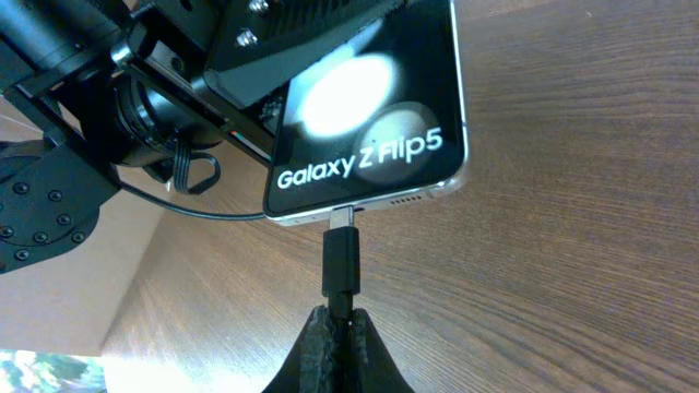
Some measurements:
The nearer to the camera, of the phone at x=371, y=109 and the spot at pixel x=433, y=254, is the phone at x=371, y=109.
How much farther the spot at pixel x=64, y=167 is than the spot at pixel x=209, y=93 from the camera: 3.5 cm.
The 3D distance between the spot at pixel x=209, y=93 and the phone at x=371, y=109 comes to 7.5 cm.
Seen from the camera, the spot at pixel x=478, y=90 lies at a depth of 30.6 cm.
